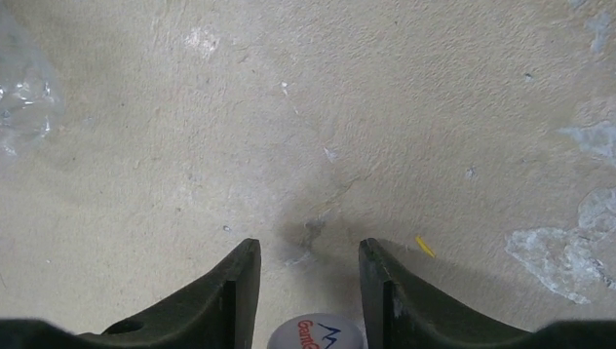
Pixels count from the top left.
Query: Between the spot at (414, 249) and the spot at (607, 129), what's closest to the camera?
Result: The spot at (607, 129).
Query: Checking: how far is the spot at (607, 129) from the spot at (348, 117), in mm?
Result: Around 76 mm.
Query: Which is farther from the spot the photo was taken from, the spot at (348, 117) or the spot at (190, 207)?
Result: The spot at (190, 207).
